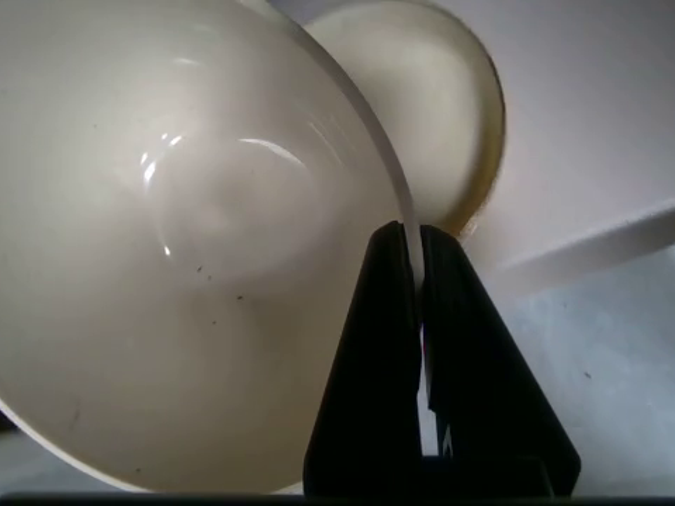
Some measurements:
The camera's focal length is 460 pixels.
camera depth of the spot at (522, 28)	23.1 centimeters
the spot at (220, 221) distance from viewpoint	19.3 centimeters
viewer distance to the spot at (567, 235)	20.7 centimeters
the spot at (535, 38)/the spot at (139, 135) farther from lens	the spot at (535, 38)
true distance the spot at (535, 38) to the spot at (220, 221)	18.2 centimeters
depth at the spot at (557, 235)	20.9 centimeters
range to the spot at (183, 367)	18.6 centimeters
